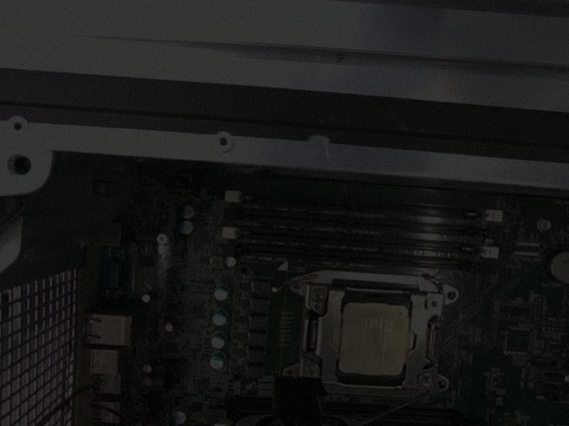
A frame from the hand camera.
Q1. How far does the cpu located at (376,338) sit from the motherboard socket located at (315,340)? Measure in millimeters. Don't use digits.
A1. thirty-six millimetres

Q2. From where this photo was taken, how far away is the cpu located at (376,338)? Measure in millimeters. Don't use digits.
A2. two hundred fifty millimetres

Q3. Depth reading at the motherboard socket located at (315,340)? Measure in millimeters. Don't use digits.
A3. two hundred fifty-one millimetres

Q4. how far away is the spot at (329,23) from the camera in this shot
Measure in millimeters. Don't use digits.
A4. two hundred eighty-one millimetres

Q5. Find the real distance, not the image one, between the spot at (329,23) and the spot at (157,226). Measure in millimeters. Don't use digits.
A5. one hundred seventy-one millimetres

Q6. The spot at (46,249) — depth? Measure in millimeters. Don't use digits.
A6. one hundred forty-nine millimetres

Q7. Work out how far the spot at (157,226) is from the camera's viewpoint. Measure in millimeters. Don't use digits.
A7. two hundred fifty-two millimetres

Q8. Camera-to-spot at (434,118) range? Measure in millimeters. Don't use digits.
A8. one hundred four millimetres

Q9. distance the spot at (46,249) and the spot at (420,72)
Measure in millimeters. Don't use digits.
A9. two hundred forty-seven millimetres

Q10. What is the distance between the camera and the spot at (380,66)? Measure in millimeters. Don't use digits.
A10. two hundred eighty-six millimetres

